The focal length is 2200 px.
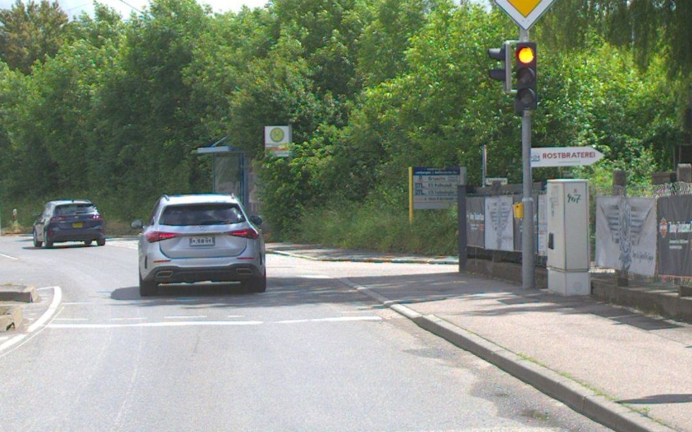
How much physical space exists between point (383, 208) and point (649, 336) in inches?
1646

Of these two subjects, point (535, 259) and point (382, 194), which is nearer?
point (535, 259)

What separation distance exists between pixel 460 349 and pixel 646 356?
317 centimetres

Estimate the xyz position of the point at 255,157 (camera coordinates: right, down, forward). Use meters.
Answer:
(-2.96, -1.91, 72.10)

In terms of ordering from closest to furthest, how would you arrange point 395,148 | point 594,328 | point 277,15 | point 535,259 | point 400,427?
point 400,427
point 594,328
point 535,259
point 395,148
point 277,15

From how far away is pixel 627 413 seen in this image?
13.7 metres

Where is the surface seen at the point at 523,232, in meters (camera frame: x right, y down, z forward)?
(2.58, 0.23, 32.05)

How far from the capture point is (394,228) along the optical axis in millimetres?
56312

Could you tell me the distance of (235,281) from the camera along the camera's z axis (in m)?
31.4

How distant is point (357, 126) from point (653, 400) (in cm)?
5188

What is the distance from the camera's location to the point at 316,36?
6823cm

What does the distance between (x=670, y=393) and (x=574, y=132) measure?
41511mm

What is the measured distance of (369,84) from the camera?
2596 inches

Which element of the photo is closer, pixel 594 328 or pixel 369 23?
pixel 594 328

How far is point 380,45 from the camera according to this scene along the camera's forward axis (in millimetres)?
66662

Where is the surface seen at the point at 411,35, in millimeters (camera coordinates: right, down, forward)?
(1807, -4970, 60907)

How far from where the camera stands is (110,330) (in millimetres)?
24143

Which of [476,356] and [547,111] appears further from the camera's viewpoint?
[547,111]

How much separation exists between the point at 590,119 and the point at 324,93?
479 inches

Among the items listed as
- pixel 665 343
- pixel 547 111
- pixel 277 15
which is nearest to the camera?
pixel 665 343

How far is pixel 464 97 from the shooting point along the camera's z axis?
5545 centimetres

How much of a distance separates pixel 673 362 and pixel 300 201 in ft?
157

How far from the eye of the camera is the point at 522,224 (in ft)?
106
